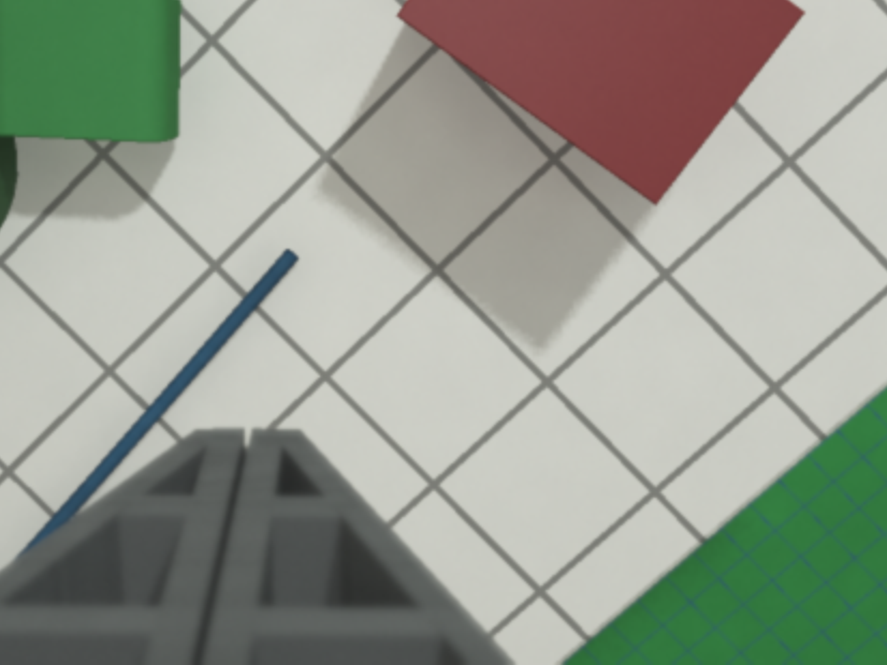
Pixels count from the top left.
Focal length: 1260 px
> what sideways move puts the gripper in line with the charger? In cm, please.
5.7 cm left
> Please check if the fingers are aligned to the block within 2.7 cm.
No
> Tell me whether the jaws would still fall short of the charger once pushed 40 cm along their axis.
No
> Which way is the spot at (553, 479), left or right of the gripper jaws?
Right
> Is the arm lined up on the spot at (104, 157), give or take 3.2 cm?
No
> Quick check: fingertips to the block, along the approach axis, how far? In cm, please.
Roughly 17.2 cm
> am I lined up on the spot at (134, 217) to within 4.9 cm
No
